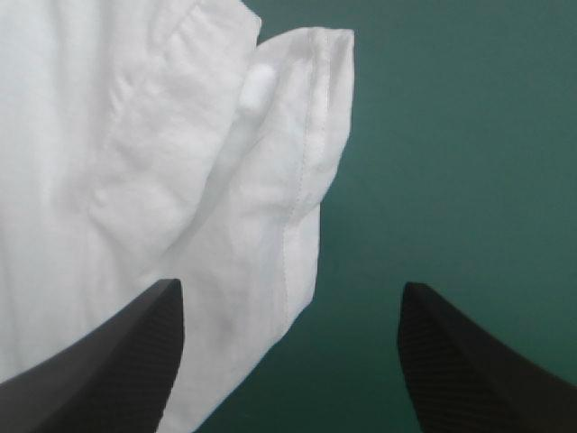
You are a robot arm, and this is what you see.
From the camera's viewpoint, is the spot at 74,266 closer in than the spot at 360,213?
yes
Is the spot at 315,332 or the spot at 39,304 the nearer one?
the spot at 39,304
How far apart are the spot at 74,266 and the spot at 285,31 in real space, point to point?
13.0 centimetres
